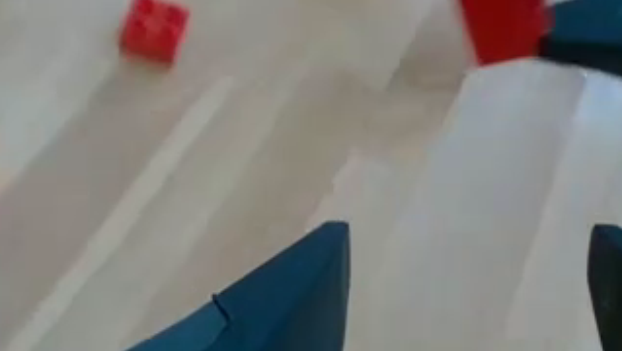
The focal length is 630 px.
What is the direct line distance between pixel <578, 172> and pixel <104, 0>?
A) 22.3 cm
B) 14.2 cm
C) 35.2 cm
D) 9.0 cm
C)
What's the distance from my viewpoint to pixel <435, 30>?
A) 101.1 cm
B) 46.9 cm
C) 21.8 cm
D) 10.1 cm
B)
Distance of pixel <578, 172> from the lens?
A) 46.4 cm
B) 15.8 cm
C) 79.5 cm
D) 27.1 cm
A)
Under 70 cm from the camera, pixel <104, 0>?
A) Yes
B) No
A)
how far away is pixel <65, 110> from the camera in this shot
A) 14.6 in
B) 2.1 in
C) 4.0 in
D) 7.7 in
A)
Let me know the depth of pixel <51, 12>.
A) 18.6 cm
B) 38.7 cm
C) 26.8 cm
B)
